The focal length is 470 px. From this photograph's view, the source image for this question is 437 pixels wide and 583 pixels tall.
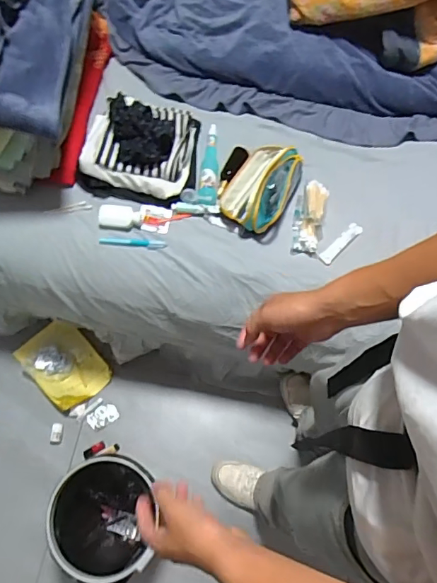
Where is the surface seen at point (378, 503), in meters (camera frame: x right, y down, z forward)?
(0.147, 0.195, 0.429)

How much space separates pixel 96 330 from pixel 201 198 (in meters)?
0.495

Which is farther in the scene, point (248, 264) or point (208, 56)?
point (208, 56)

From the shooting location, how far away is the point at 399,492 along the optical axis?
416 millimetres

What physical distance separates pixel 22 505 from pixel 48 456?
152 mm

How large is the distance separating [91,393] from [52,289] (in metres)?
0.418

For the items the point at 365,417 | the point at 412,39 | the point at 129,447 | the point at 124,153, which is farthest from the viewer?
the point at 129,447

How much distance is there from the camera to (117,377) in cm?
141.7

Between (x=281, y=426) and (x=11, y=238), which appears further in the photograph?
(x=281, y=426)

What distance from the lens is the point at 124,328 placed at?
3.905ft

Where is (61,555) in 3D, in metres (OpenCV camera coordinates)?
(-0.334, 0.564, 0.997)

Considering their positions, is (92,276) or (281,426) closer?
(92,276)

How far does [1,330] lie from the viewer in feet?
4.699

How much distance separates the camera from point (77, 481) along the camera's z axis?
117.1 cm

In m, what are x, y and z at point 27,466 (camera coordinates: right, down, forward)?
(-0.548, 0.503, 1.343)

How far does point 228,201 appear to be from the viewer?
42.74 inches

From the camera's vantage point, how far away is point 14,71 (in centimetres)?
87.4

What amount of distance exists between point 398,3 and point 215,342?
0.909 m

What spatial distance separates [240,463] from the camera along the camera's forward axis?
132.0 cm

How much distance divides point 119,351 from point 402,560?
106.1cm

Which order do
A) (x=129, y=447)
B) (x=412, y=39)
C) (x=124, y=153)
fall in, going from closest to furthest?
(x=124, y=153)
(x=412, y=39)
(x=129, y=447)

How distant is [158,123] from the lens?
3.527 ft

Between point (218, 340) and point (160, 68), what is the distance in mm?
747
